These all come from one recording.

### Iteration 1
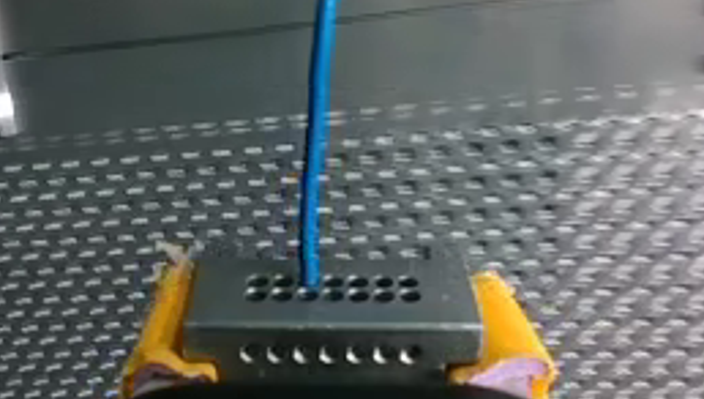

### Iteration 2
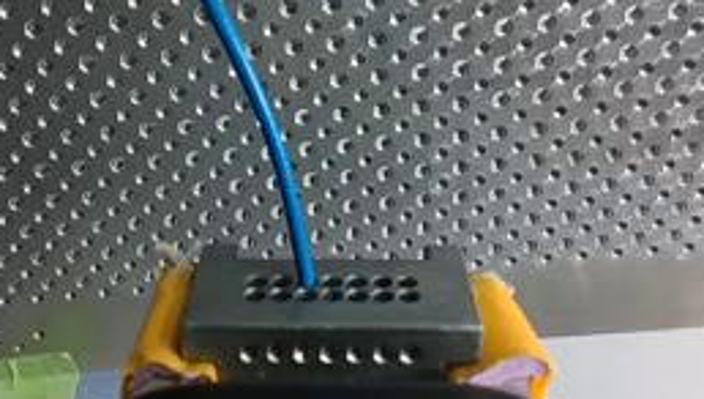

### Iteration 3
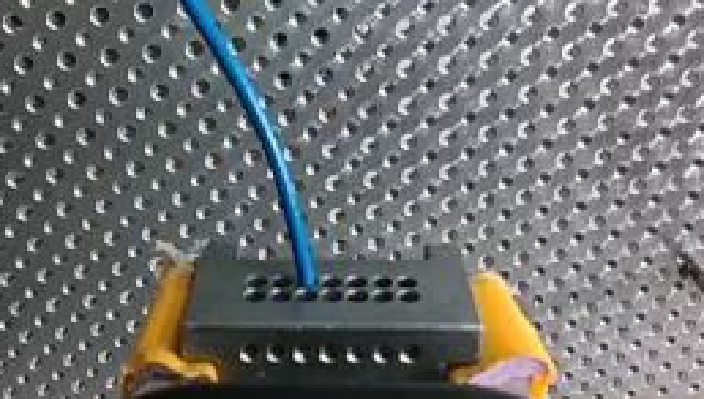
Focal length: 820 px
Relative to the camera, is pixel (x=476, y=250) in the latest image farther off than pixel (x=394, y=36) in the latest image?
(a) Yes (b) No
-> a
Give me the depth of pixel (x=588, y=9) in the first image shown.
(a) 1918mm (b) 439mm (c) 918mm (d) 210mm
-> b

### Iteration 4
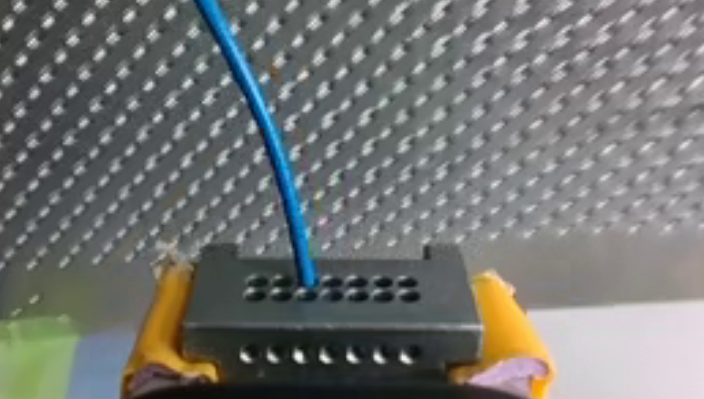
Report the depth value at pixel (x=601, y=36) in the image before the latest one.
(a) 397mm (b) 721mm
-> a

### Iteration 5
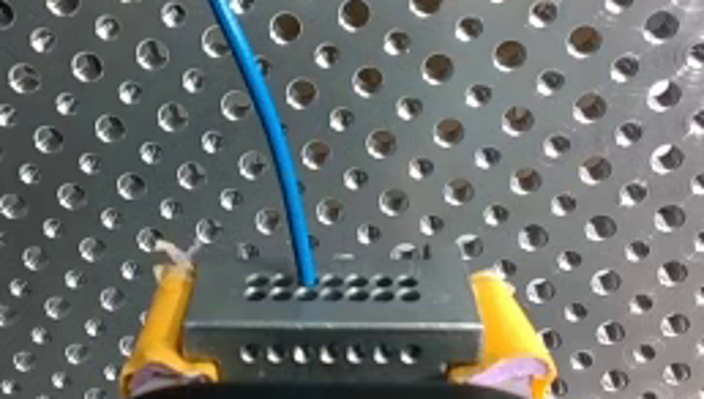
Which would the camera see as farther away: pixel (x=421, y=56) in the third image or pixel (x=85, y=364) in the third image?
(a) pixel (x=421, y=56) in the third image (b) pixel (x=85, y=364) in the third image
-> b
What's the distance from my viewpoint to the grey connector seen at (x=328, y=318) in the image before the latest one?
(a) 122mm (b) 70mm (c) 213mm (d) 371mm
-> a

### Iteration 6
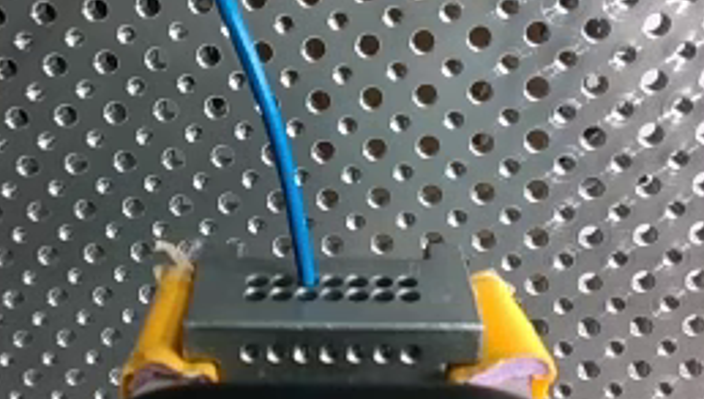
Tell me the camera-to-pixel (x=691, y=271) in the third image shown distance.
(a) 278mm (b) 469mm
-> b
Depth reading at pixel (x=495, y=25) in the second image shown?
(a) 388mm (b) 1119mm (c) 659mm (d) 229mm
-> a
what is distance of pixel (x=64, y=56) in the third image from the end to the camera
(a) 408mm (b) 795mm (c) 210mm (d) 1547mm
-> a
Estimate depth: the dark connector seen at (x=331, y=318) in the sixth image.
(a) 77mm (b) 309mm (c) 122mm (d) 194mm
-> c
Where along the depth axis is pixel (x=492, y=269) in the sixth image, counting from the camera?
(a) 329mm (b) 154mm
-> a
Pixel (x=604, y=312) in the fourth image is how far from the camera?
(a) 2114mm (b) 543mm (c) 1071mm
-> b
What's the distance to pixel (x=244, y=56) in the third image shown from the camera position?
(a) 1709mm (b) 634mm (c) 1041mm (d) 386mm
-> d
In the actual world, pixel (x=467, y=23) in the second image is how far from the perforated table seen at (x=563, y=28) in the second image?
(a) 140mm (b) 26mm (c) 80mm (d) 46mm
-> d
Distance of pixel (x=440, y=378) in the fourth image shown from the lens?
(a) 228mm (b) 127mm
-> b
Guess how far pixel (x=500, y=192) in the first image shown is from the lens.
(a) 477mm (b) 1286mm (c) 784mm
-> a
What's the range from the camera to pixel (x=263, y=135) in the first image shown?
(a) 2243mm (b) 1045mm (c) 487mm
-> c
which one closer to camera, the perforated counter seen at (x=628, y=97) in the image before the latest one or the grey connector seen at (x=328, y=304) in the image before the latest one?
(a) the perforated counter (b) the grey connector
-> b
